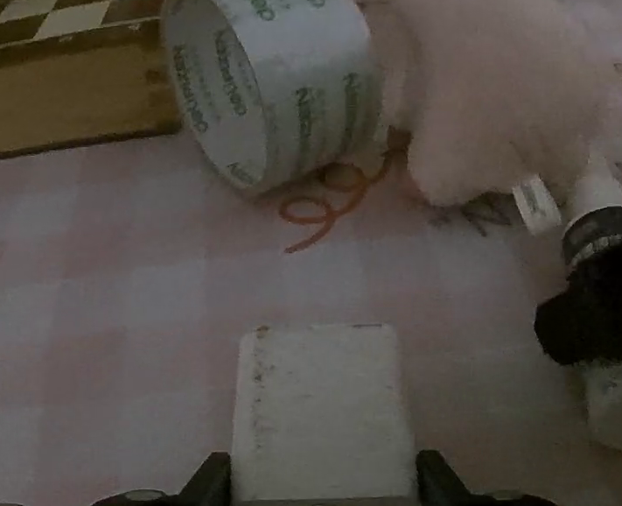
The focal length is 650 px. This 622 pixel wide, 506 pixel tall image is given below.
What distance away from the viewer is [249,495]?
0.411ft

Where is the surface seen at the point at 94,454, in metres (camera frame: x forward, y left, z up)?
(0.172, 0.062, -0.056)

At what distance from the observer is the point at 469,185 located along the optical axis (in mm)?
219

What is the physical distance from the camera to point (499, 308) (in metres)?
0.205

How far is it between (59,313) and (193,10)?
0.112 metres

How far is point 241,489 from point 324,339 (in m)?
0.044

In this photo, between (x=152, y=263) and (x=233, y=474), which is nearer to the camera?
(x=233, y=474)

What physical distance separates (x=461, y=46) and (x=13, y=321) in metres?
0.175

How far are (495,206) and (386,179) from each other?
4.4 cm

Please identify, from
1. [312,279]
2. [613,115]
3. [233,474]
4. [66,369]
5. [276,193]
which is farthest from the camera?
[613,115]

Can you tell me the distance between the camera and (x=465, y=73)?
7.99 inches

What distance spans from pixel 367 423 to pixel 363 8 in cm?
14.0

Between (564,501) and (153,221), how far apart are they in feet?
0.559

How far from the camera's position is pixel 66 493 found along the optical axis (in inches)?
6.41

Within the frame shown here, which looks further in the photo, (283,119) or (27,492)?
(283,119)

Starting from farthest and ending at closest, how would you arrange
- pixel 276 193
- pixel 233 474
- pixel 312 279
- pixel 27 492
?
pixel 276 193 → pixel 312 279 → pixel 27 492 → pixel 233 474

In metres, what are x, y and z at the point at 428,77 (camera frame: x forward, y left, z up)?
(0.210, -0.038, 0.059)

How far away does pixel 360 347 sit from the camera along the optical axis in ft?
0.508

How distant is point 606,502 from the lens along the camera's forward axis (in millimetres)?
155

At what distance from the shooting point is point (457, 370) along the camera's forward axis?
189mm

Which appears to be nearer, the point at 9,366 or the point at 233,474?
the point at 233,474

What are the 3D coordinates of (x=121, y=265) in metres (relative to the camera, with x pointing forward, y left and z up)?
(0.224, 0.067, -0.004)

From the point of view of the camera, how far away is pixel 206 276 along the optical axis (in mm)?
219
